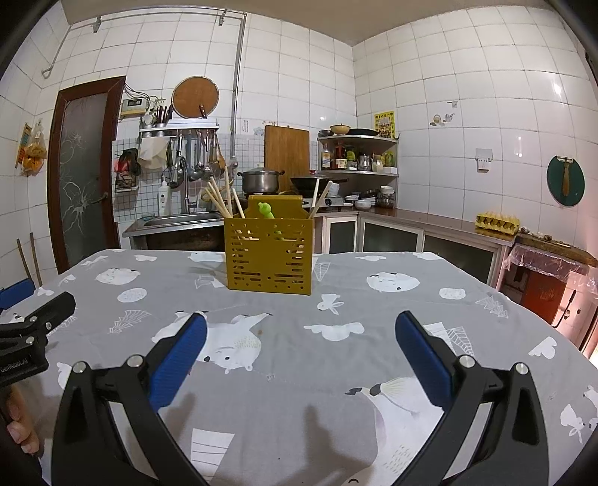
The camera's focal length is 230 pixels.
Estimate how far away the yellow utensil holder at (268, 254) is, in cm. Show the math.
Actual span ≈ 15.0 cm
Opposite edges: (225, 243), (312, 245)
Apparent span = √((312 − 225)² + (245 − 243)²) = 87 px
Depth = focal length × actual span / apparent span = 230 × 15.0 / 87 = 39.7 cm
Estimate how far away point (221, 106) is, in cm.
148.1
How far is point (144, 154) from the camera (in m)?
1.14
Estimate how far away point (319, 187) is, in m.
1.62
